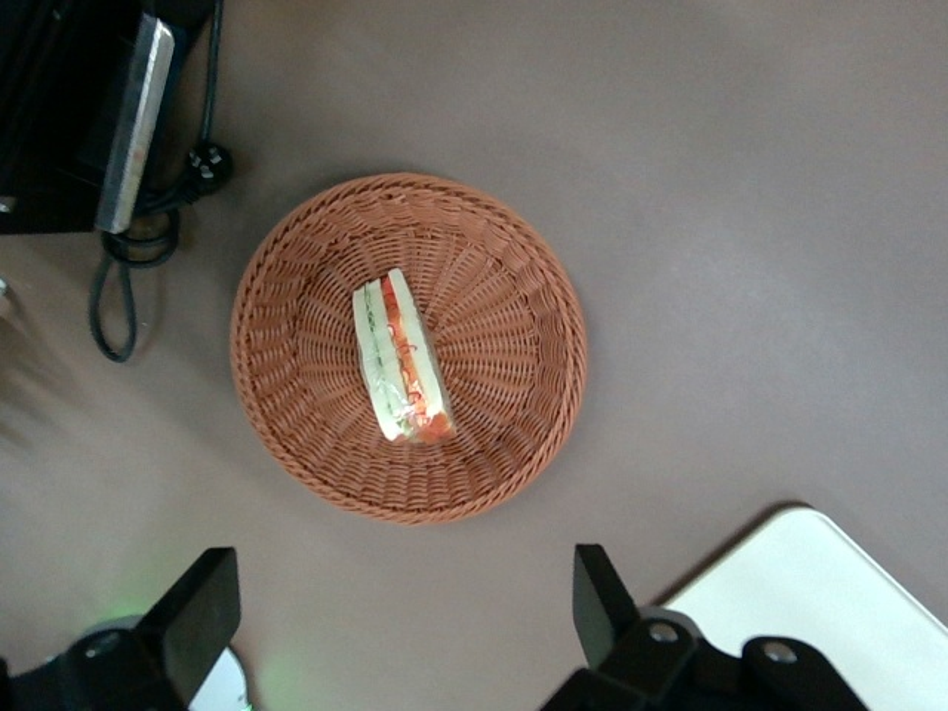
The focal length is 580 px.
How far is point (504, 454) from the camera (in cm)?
51.0
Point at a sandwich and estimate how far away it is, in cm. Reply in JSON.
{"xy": [402, 366], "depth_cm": 42.3}
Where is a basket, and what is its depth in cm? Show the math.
Position in the image: (519, 436)
Edge pixels: (301, 206), (515, 492)
Apparent size = sqrt((515 - 301)^2 + (492 - 206)^2) = 357 px
True size ≈ 29.0 cm
Depth = focal length * true size / apparent size = 580 * 29.0 / 357 = 47.1 cm
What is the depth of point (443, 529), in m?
0.566
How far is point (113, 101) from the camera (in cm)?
44.1
